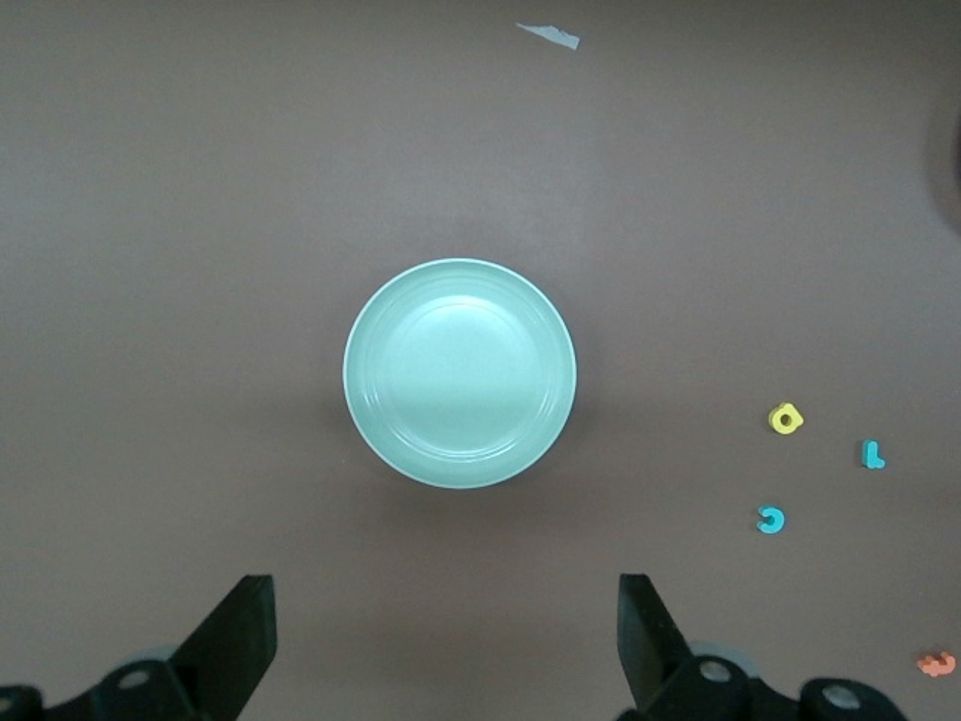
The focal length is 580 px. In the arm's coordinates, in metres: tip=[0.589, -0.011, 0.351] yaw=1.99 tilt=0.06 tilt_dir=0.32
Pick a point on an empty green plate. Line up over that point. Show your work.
Empty green plate: pixel (461, 374)
Spot straight below the gripper: (476, 377)
Error right in the picture ≈ -0.012 m
Error up in the picture ≈ 0.003 m
Picture right, in the arm's axes = (cos(yaw), sin(yaw)) = (cos(1.99), sin(1.99)) = (-0.407, 0.913)
Picture up, in the arm's axes = (-sin(yaw), cos(yaw)) = (-0.913, -0.407)
Move = error right · picture right + error up · picture up = -0.012 · (-0.407, 0.913) + 0.003 · (-0.913, -0.407) = (0.002, -0.012) m
Target = tip + move = (0.589, -0.011) + (0.002, -0.012) = (0.591, -0.023) m
Length of the move = √(0.002² + (-0.012)²) = 0.012 m
Already lined up (within 0.02 m)? 0.012 < 0.02, so yes
